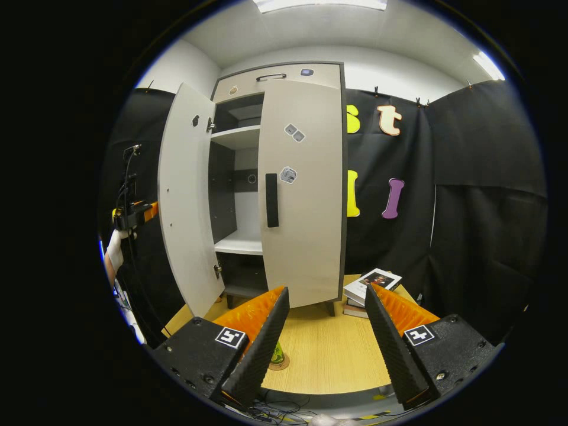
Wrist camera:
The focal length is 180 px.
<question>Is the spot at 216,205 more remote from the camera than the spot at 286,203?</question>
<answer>yes</answer>
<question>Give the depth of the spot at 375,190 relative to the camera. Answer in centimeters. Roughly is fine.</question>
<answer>approximately 97 cm</answer>
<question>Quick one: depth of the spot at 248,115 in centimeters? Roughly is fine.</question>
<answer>approximately 69 cm</answer>
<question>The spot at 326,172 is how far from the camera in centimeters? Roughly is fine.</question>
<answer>approximately 50 cm</answer>
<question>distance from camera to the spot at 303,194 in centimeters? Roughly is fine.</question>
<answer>approximately 51 cm</answer>
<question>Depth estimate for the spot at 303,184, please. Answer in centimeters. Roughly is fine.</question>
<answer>approximately 50 cm</answer>
